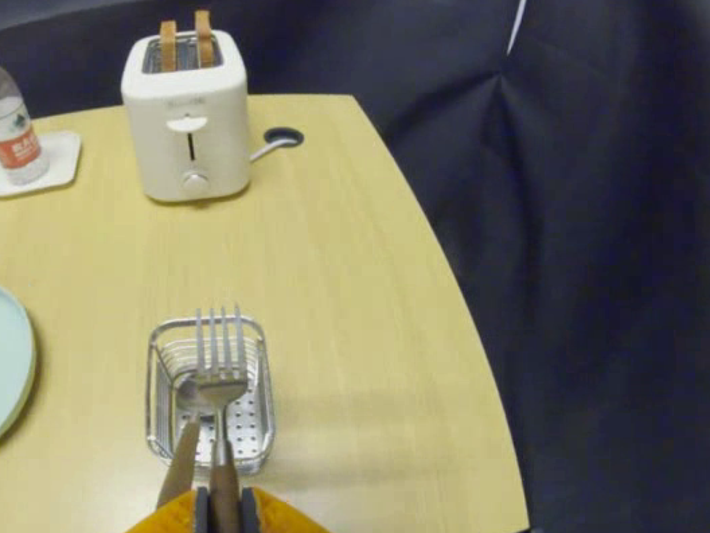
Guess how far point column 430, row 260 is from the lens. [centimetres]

47.3 cm

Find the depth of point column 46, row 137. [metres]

0.513 m

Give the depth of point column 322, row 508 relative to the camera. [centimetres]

27.3 cm

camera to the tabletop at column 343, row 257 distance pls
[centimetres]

45.1 cm

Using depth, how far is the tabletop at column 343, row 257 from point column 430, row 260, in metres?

0.098 m

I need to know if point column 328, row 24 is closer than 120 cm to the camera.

yes

